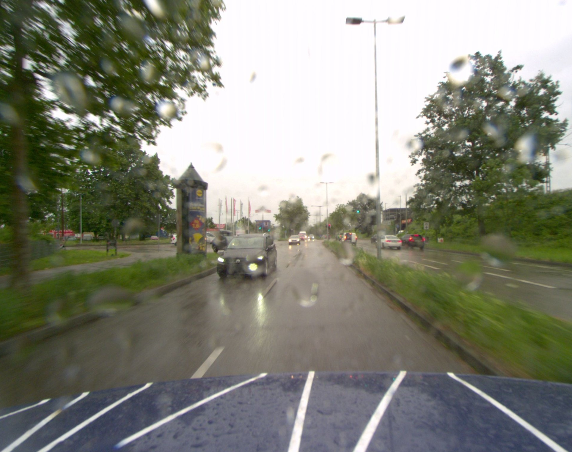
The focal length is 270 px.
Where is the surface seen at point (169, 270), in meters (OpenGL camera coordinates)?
(-4.00, -1.57, -9.89)

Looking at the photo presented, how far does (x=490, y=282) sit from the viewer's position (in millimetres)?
8423

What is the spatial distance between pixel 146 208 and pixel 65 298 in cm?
5833

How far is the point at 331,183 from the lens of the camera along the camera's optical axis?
46202 millimetres

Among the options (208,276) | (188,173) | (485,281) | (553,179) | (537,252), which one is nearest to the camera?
(485,281)

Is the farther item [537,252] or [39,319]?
[537,252]

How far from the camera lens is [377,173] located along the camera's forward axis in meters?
10.6

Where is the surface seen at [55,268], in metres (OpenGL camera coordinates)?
(-11.85, -2.25, -15.26)

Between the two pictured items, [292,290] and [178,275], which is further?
[178,275]

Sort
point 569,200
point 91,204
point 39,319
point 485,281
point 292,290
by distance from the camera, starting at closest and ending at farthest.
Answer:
point 39,319
point 292,290
point 485,281
point 569,200
point 91,204

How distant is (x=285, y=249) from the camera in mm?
28232

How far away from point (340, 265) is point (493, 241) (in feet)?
81.3

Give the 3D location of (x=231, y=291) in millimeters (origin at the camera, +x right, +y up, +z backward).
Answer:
(-1601, -2002, -8357)

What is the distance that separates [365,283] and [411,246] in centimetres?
2153

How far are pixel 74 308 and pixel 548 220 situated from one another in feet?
121

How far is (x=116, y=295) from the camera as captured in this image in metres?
7.41

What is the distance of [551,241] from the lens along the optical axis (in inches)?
869

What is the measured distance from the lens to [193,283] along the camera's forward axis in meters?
10.1

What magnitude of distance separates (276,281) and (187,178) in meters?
8.29

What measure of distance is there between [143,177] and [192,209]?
51841 millimetres

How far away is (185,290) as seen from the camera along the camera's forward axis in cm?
944

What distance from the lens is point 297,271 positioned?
1213cm

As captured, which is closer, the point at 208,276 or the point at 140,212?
the point at 208,276
